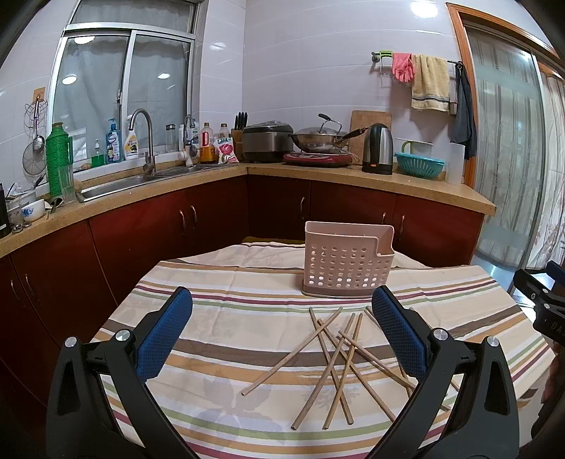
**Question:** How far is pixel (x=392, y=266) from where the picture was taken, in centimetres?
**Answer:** Pixel (x=392, y=266) sits about 55.0 centimetres away.

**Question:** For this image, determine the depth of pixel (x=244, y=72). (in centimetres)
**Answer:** 149.3 centimetres, roughly.

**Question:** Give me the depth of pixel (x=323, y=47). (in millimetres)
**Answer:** Depth: 1096 millimetres.

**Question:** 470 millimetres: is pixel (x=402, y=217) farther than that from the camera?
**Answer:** yes

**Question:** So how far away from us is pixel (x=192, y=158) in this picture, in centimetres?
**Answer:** Roughly 123.4 centimetres.

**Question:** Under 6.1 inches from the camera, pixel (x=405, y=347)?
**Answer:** yes

